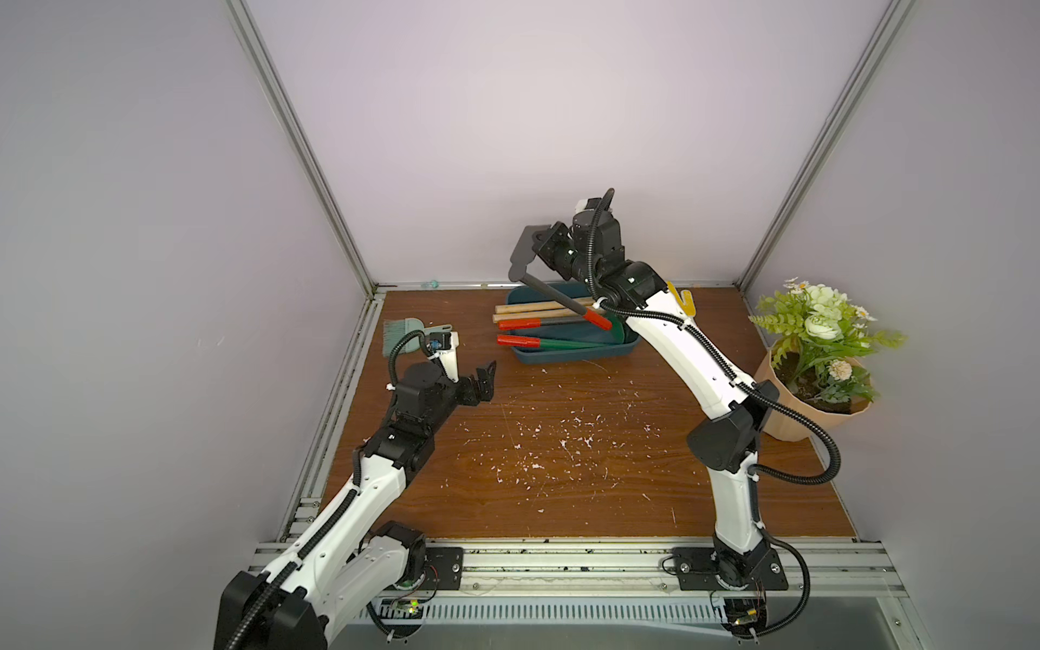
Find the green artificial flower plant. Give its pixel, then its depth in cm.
(820, 339), 73.3 cm
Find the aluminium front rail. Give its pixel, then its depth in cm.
(536, 578), 74.3 cm
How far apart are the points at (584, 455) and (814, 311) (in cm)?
54.7
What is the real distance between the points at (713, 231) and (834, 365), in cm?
46.4
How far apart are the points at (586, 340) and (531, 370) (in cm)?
17.4
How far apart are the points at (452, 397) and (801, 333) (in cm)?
66.0
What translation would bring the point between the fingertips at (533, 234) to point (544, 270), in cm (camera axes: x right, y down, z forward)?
1.9, 7.4, -3.7
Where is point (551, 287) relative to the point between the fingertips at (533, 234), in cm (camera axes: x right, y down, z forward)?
3.8, 9.6, 7.0
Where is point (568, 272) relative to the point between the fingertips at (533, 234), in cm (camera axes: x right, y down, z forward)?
5.7, 8.6, -10.9
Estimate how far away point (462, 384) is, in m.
0.706
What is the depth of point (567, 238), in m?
0.672
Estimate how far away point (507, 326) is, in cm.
102.4
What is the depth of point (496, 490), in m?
0.852
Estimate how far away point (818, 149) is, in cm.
90.2
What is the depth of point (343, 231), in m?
1.080
